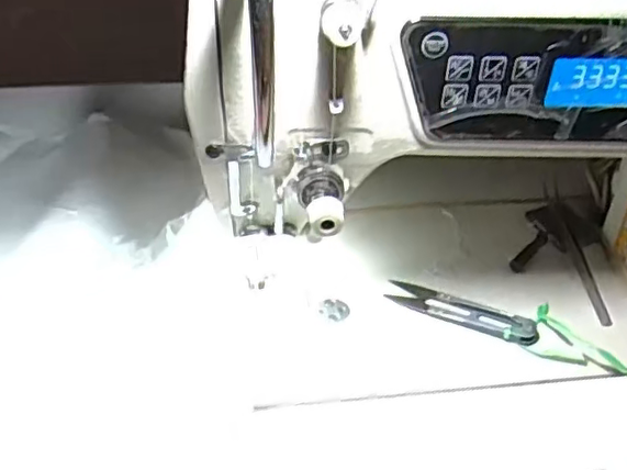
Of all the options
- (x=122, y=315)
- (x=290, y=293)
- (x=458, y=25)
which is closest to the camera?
(x=458, y=25)

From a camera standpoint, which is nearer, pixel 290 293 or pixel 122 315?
pixel 122 315

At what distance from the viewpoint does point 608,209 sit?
1.599 feet

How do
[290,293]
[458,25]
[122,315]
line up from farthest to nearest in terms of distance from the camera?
[290,293] > [122,315] > [458,25]

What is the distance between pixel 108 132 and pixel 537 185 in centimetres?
32.5

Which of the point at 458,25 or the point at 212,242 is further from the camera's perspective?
the point at 212,242

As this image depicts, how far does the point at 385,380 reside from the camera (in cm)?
41.6

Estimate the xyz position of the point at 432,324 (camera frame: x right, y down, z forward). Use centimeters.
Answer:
(7.6, 5.7, 43.8)

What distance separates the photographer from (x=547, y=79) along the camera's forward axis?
1.053 ft

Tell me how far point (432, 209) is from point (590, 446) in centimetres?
21.5

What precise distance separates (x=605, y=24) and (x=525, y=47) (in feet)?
0.12

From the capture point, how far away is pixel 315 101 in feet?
1.08

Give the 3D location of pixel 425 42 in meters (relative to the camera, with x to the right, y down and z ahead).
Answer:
(0.050, -0.086, 0.308)

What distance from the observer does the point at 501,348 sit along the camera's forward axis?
1.383 feet

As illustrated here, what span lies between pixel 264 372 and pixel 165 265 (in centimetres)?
9.1

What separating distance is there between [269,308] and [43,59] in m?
1.77

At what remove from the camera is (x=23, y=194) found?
44.7 cm

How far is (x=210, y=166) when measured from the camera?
34.9 centimetres

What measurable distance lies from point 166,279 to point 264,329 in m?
0.07

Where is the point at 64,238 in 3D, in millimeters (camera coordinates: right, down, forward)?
(-151, 2, 424)

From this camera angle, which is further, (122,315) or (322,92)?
(122,315)

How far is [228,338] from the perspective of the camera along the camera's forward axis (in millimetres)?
430

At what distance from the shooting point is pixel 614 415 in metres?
0.38
